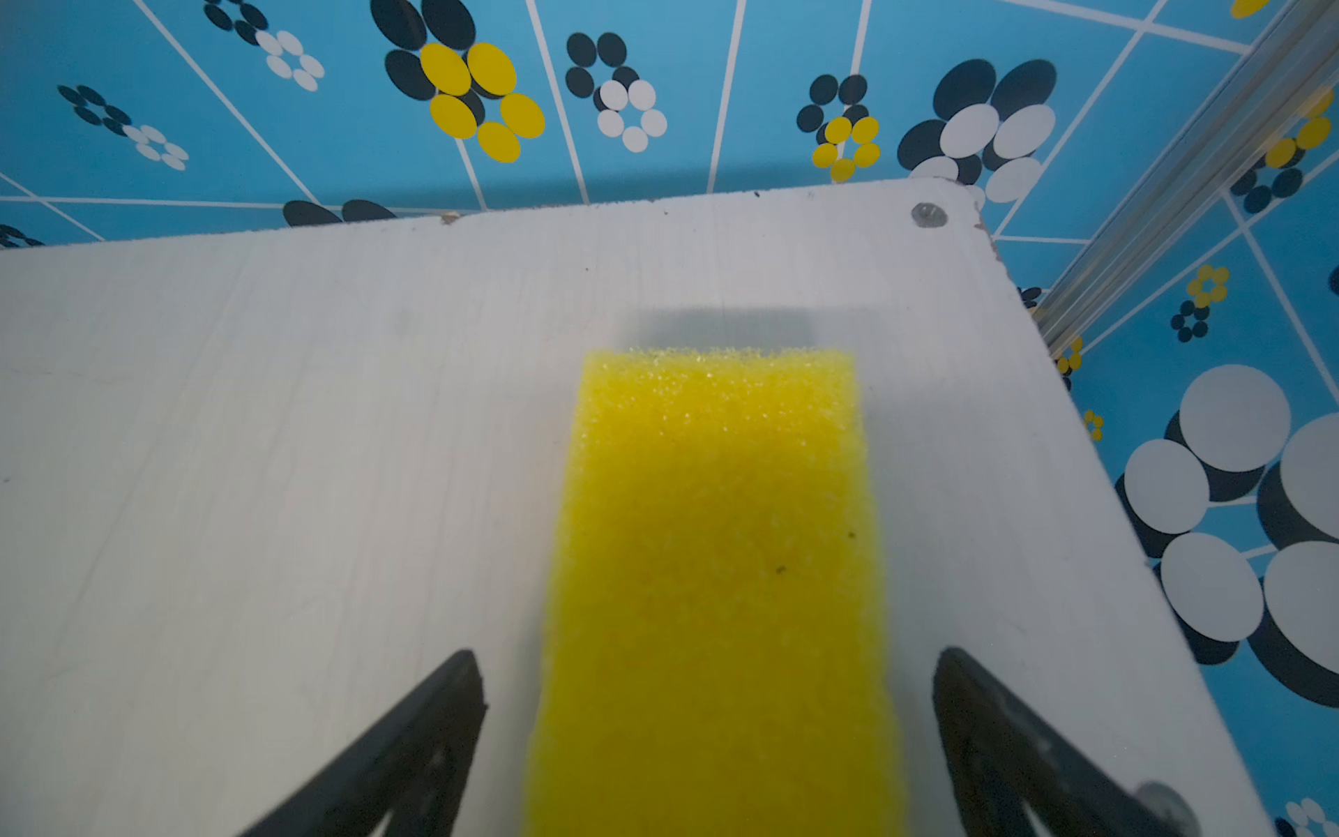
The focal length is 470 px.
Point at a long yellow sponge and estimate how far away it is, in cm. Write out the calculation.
Location: (717, 508)
Opposite edges: (549, 594), (883, 594)
Size in the image = 883 − 549 = 334 px
Physical size ≈ 6.6 cm
Distance = focal length × physical size ÷ size in the image = 470 × 6.6 ÷ 334 = 9.3 cm
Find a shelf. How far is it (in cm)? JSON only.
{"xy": [290, 434], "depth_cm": 13.4}
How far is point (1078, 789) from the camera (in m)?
0.062
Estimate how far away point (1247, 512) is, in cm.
35.5
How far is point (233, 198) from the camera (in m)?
0.431
